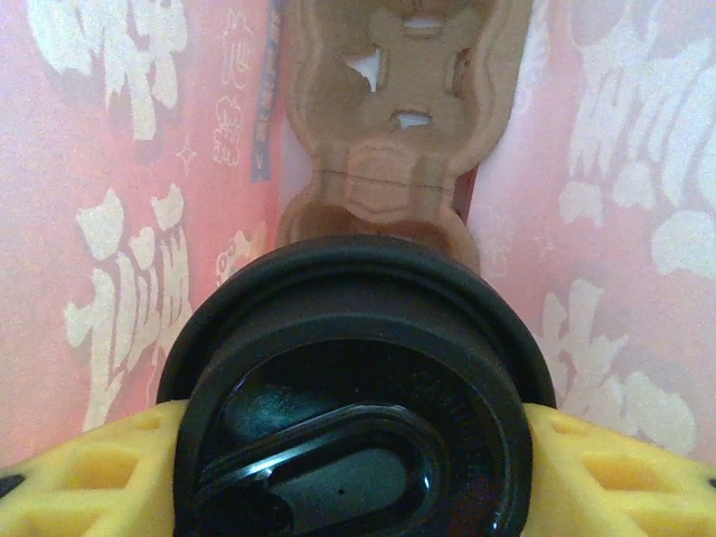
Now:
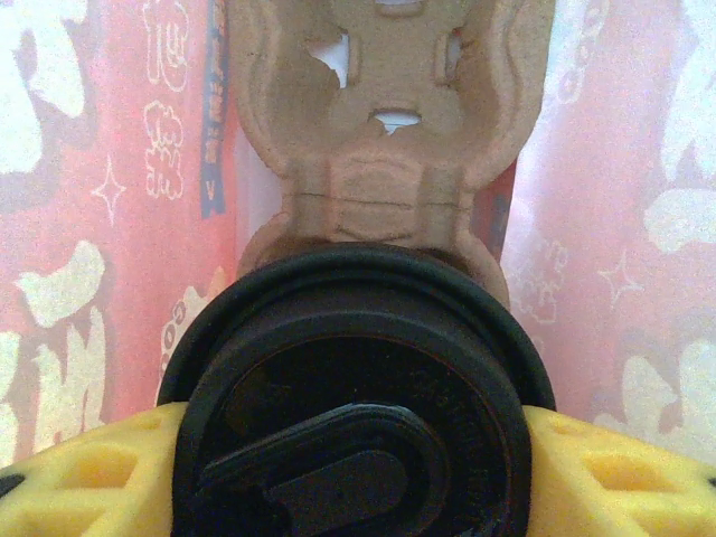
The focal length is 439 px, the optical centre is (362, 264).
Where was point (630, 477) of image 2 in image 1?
on the gripper
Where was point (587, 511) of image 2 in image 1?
on the gripper
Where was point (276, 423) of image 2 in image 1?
moved
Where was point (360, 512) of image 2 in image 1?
moved
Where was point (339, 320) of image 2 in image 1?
moved
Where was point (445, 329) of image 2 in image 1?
on the gripper
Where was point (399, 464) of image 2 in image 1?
moved
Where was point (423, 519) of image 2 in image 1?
moved
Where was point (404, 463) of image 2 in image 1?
moved
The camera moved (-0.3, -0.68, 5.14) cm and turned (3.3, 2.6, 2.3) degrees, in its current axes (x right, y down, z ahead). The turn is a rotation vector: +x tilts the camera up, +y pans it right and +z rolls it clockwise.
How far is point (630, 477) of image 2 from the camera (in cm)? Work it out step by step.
Same point in image 1: it moves with the camera, so can't triangulate
Estimated depth ≈ 7.0 cm
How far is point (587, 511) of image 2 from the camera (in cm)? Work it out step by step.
Same point in image 1: it moves with the camera, so can't triangulate
Estimated depth ≈ 6.1 cm
